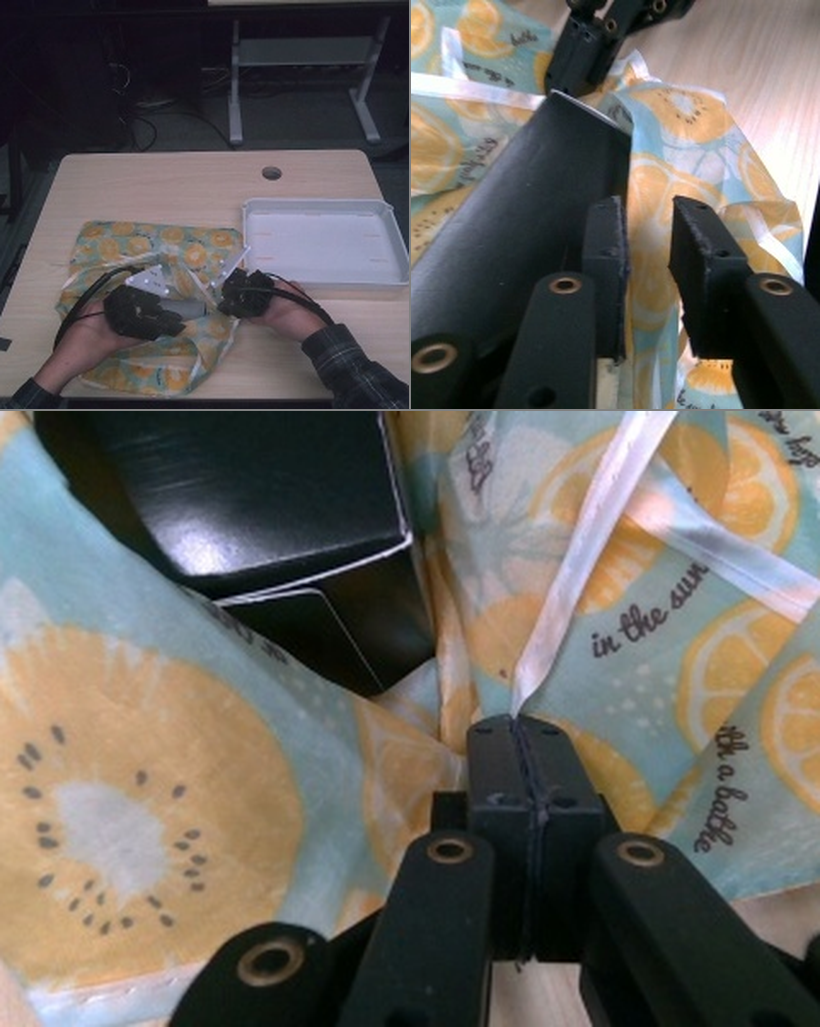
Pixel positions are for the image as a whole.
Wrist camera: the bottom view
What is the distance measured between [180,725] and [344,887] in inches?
1.21

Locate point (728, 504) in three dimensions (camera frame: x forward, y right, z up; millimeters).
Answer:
(111, 67, 45)

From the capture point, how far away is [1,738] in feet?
0.226

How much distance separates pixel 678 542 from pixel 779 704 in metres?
0.042

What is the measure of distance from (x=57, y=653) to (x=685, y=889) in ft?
0.252

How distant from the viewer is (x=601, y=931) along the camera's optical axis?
0.067m

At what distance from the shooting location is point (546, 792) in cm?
7.4

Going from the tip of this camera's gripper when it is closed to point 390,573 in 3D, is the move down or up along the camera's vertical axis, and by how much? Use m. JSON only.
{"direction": "up", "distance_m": 0.029}

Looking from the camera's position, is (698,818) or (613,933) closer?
(613,933)

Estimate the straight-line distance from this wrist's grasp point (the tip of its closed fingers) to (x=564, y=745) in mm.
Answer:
28

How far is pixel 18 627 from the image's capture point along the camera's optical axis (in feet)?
0.222

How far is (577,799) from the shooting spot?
7.2 centimetres

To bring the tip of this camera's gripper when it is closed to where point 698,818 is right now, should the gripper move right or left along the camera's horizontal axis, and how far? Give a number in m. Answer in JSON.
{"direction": "right", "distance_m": 0.034}

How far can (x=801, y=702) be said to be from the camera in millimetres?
95

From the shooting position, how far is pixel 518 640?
0.294ft

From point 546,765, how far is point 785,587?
0.043m

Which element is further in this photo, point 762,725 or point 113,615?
point 762,725

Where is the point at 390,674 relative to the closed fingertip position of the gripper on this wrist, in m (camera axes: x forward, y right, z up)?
(0.003, -0.022, 0.018)

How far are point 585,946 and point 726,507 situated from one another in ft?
0.310

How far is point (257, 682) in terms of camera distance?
0.076m

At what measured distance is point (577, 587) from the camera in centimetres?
8.0

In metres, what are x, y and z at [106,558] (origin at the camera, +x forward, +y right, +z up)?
(0.068, -0.035, 0.019)

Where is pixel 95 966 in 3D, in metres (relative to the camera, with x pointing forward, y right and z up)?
(0.077, -0.042, -0.033)

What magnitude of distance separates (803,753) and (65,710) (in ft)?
0.373
